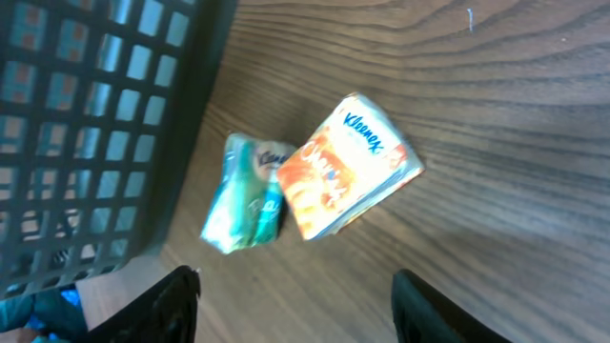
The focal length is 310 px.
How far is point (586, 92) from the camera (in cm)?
12.6
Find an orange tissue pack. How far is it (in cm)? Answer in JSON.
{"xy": [348, 181], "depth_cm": 16.4}
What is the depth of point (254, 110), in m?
0.265
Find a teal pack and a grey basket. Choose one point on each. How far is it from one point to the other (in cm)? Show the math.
Teal pack: pixel (245, 205), depth: about 19.3 cm
Grey basket: pixel (95, 124), depth: about 24.1 cm
Offset across the image: about 13.9 cm
Depth offset = 24.1 - 19.3 = 4.8 cm
Distance = sqrt(offset across the image^2 + depth offset^2) = sqrt(13.9^2 + 4.8^2) = 14.7 cm
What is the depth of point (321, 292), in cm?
20.3
